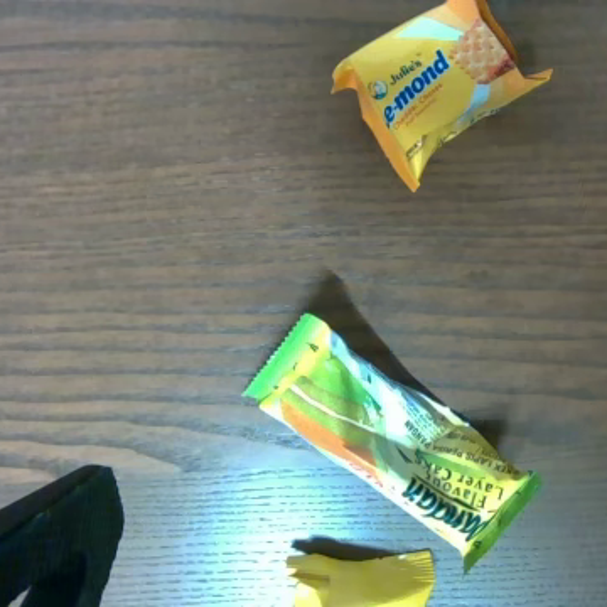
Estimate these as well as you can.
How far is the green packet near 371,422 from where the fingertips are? 13.0 centimeters.
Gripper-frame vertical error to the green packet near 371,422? Down: 7.0 centimeters.
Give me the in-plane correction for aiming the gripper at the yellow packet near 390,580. Right: 1.1 centimeters; down: 14.0 centimeters.
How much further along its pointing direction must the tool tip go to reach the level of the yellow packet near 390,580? 8.9 centimeters.
